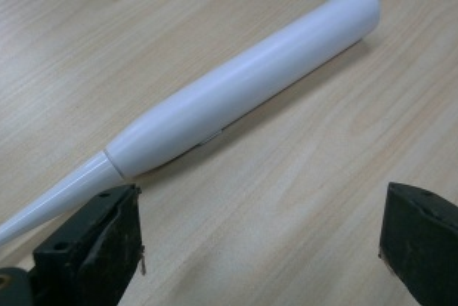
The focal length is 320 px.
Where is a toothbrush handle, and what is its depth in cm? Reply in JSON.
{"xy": [240, 85], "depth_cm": 14.5}
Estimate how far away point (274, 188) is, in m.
0.137
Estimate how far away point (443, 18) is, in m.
0.185
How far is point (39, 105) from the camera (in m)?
0.175
